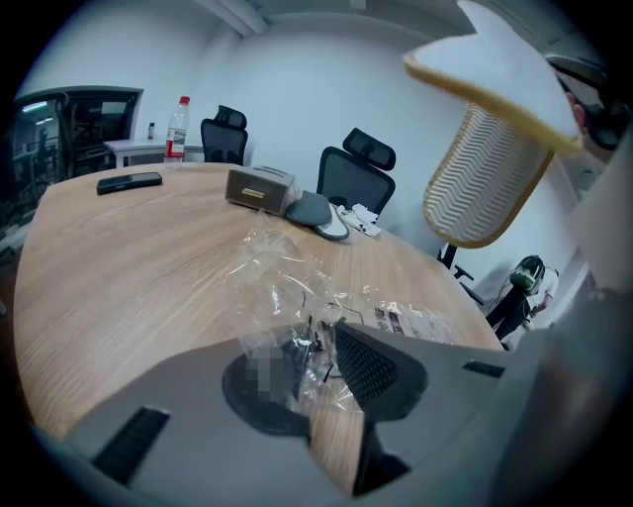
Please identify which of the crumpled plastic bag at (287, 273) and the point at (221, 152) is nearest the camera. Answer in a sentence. That's the crumpled plastic bag at (287, 273).
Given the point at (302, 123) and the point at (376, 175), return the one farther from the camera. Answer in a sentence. It would be the point at (302, 123).
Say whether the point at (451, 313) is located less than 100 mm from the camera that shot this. No.
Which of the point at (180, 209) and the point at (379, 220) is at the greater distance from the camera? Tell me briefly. Farther: the point at (379, 220)
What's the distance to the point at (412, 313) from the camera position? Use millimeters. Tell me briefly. Looks like 197 mm.
